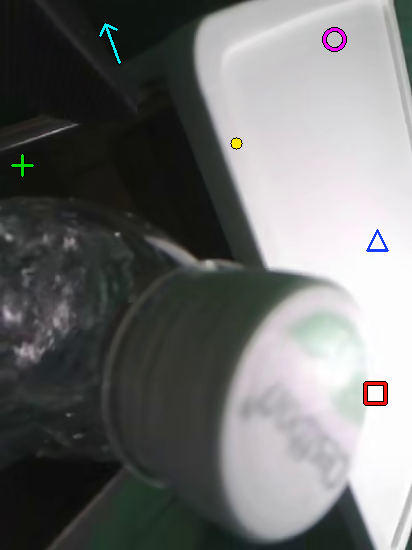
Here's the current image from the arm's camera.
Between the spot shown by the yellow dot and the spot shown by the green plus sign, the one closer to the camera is the spot shown by the yellow dot.
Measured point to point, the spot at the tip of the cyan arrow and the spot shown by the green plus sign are 10.8 inches apart.
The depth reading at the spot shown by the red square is 10.8 inches.
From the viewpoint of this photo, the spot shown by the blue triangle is 11.2 inches away.
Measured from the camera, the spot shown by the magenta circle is 9.3 inches away.
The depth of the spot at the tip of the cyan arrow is 17.7 inches.
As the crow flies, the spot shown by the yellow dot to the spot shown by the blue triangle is 6.2 inches.
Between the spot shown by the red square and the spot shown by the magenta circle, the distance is 8.4 inches.
